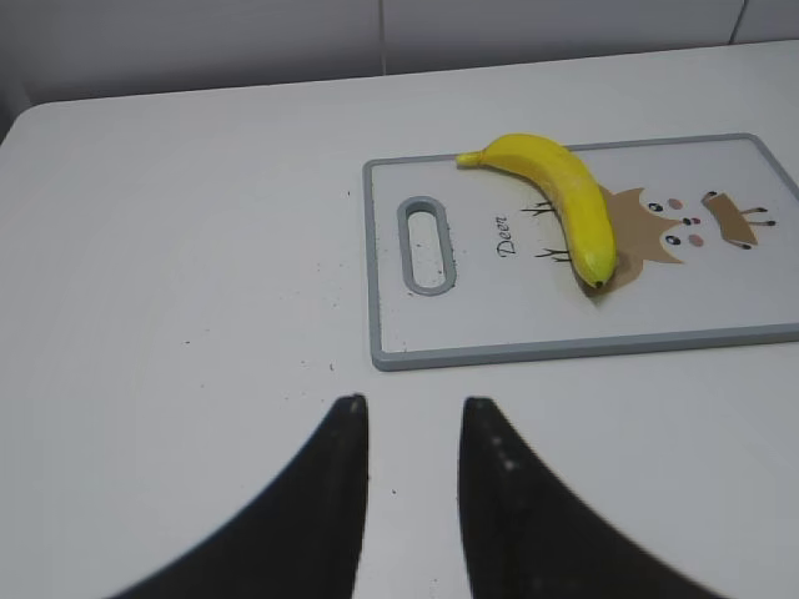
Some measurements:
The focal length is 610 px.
In the left-right direction, the banana near 542,161 is displaced from the claw by 109 mm to the right.
The camera sees the banana near 542,161 at a depth of 501 mm.
